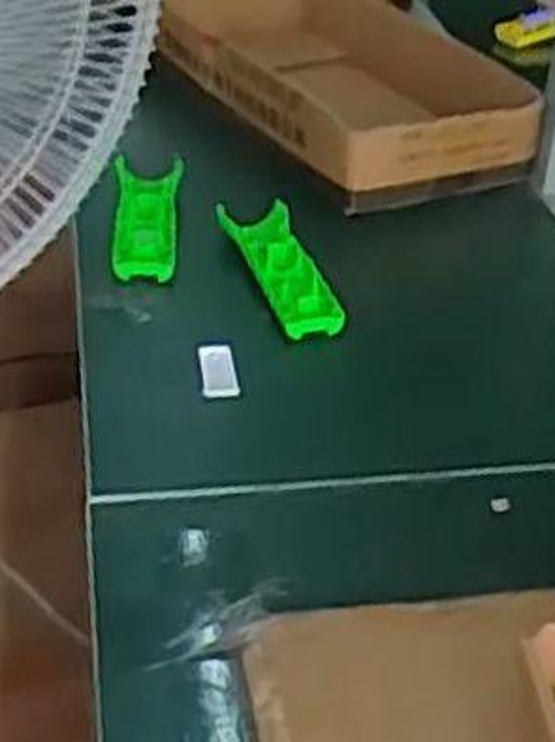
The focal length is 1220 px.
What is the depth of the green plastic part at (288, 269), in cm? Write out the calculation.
Edges: (221, 204), (296, 341)
Physical size ~ 11.3 cm
Apparent size = sqrt((296 - 221)**2 + (341 - 204)**2) = 156 px
Depth = focal length * physical size / apparent size = 1220 * 11.3 / 156 = 88.4 cm
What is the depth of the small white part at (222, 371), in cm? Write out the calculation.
Edges: (219, 344), (219, 398)
Physical size ~ 3.5 cm
Apparent size = 398 - 344 = 54 px
Depth = focal length * physical size / apparent size = 1220 * 3.5 / 54 = 79.1 cm
